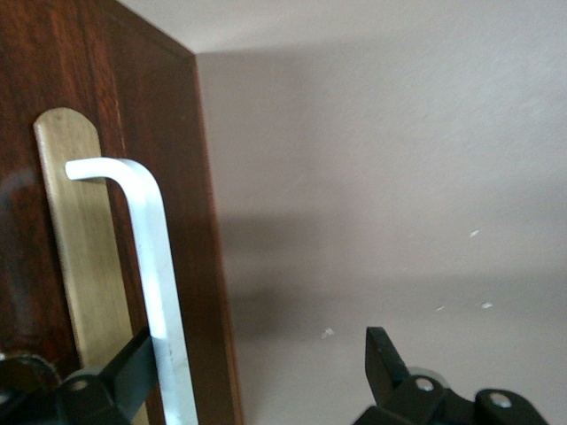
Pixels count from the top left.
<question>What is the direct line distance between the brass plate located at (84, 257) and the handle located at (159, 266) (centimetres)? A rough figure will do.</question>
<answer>Approx. 4 centimetres</answer>
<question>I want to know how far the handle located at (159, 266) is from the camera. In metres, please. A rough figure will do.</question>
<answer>Approx. 0.13 metres</answer>
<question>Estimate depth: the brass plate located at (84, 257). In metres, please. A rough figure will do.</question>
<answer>Approx. 0.14 metres</answer>
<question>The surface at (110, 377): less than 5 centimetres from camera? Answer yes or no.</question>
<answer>No</answer>
